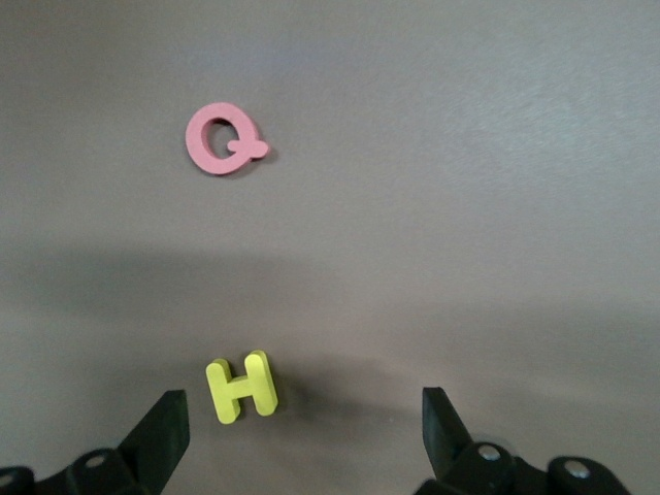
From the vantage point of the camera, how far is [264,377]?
19.4 centimetres

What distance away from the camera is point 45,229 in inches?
7.87

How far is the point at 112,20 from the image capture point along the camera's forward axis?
18.6 centimetres

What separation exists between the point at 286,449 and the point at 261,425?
1.8 centimetres

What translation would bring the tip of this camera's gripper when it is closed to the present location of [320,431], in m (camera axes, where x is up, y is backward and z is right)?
(-0.035, -0.042, 0.005)

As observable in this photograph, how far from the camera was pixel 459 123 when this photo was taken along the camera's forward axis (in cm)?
18.4

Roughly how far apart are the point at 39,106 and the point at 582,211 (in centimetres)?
26.6

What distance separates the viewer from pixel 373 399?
0.664 ft

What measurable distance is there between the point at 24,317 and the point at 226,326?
0.107 meters

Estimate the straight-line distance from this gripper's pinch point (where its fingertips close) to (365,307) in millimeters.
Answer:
53

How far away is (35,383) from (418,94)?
0.805 ft

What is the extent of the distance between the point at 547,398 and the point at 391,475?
8.9 centimetres

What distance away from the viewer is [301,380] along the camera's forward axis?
0.202m

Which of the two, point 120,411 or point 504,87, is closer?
point 504,87

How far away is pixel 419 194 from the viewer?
0.189 m

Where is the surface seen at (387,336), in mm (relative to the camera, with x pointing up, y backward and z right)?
(-43, -198, 27)

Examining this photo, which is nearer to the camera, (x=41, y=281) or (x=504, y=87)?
(x=504, y=87)

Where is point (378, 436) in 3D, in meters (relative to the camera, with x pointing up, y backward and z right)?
(-0.097, -0.205, 0.024)

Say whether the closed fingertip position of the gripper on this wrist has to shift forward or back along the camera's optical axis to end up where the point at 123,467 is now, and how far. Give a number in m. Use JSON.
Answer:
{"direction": "back", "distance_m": 0.063}

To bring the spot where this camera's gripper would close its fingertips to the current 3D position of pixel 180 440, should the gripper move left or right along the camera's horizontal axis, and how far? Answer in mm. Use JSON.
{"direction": "left", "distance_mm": 43}

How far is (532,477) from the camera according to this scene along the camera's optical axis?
0.101 m

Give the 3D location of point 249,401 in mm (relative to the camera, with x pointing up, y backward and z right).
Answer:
(-79, -205, -43)

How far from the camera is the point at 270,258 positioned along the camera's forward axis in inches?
7.72

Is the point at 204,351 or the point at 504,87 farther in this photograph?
the point at 204,351

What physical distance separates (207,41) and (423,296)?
0.158 metres
